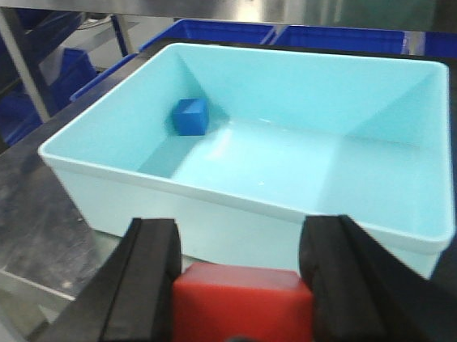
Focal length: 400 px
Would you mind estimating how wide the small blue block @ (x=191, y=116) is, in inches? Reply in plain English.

Side to side, the width of the small blue block @ (x=191, y=116) is about 1.9in.

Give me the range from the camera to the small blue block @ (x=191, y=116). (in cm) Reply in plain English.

Relative to the camera, the small blue block @ (x=191, y=116) sits at a depth of 49.4cm.

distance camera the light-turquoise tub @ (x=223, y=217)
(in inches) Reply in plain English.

Looking through the camera, the light-turquoise tub @ (x=223, y=217) is about 12.0in away.

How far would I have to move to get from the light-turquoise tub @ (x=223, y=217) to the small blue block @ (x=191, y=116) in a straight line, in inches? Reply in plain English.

The segment joining the light-turquoise tub @ (x=223, y=217) and the small blue block @ (x=191, y=116) has a length of 8.4in.

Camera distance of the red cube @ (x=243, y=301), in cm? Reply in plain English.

Along the camera's viewing axis, the red cube @ (x=243, y=301) is 9.5cm out.

